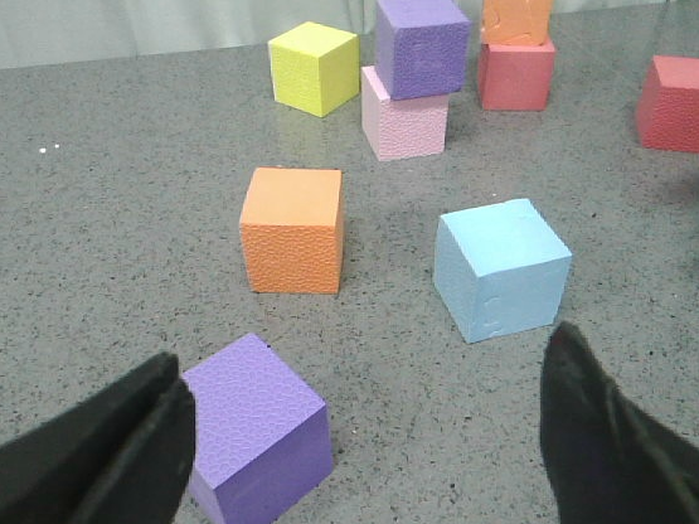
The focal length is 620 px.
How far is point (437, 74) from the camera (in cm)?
48.6
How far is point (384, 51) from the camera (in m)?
0.488
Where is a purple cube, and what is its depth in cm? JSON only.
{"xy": [263, 452], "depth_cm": 26.4}
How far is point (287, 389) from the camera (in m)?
0.287
